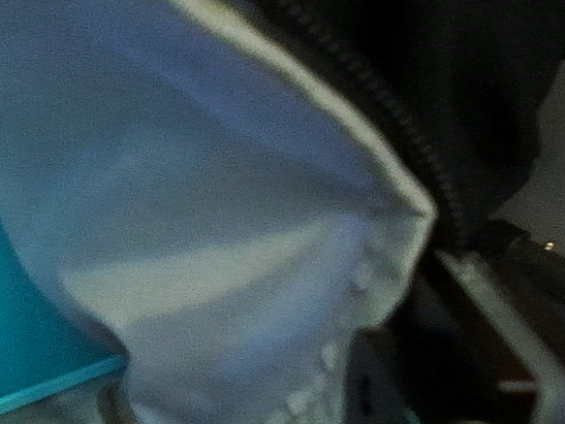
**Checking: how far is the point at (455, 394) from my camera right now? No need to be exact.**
14 cm

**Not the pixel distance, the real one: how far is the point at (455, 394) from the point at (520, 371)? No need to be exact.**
1 cm

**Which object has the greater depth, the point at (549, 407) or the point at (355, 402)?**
the point at (355, 402)

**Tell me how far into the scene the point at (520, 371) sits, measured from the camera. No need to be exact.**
13 cm

